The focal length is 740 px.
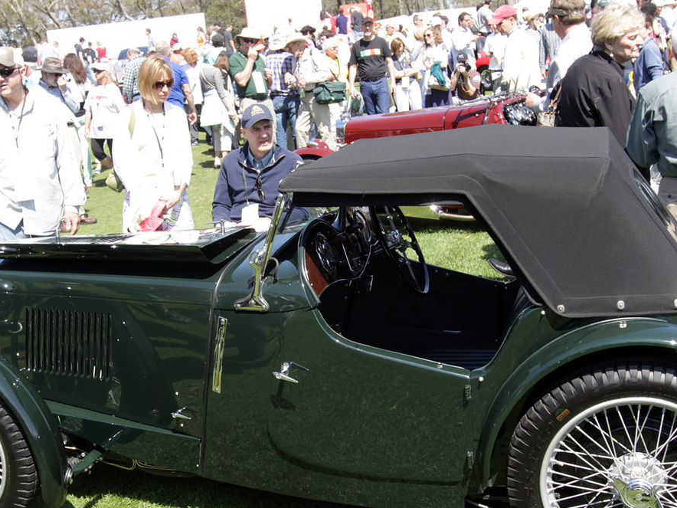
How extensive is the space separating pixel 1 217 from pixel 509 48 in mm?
7684

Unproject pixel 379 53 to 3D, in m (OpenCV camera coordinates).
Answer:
(0.59, -2.97, 11.22)

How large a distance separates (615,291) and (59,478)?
235cm

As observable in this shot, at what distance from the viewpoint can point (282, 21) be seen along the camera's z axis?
28.8 m

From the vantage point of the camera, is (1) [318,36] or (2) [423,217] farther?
(1) [318,36]

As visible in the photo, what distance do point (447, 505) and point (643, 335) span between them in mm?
939

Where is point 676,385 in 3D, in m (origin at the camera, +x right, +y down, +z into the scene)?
(1.07, 0.42, 2.42)

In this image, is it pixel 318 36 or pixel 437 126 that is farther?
pixel 318 36

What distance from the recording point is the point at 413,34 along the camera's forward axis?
14593 millimetres

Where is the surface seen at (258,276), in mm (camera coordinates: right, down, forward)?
(-314, 90, 2869)

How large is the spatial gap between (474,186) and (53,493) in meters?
2.16

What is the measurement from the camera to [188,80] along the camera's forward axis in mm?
13339

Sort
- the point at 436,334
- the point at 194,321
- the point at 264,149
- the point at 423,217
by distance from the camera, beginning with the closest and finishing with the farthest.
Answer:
the point at 194,321 < the point at 436,334 < the point at 264,149 < the point at 423,217

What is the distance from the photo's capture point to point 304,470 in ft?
9.58

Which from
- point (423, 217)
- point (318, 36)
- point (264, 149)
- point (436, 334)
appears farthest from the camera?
point (318, 36)

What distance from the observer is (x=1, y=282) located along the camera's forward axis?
346 centimetres

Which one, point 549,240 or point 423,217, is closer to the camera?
point 549,240

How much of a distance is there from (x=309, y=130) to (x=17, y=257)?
830cm

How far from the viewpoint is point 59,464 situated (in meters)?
3.08

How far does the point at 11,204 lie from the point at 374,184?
3284mm

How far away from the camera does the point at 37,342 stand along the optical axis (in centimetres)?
341

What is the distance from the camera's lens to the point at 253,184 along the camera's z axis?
16.0 ft

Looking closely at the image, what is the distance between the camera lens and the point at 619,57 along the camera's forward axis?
16.6ft
